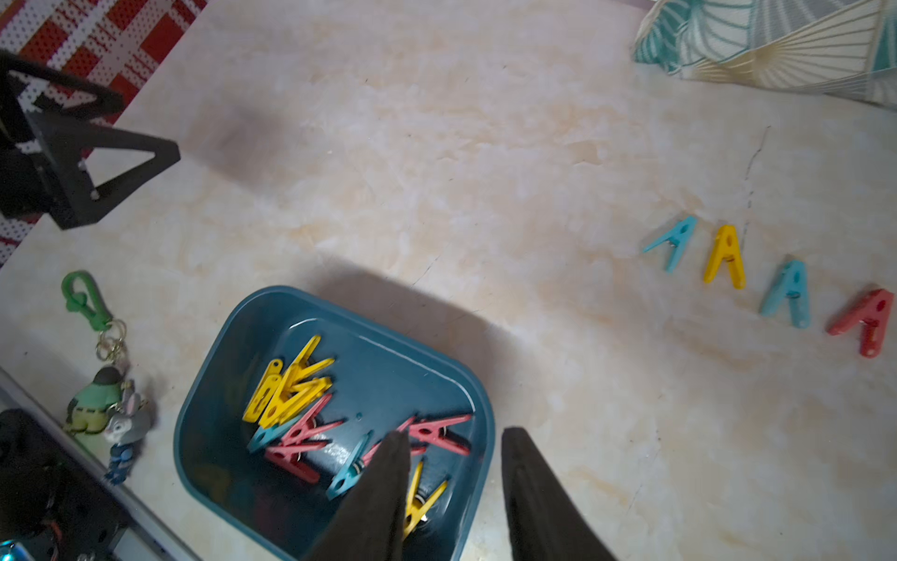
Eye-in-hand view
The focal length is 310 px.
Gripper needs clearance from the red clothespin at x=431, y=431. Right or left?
Right.
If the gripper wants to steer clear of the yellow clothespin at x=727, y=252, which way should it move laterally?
Left.
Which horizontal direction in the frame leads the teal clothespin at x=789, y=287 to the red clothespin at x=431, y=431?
Left.
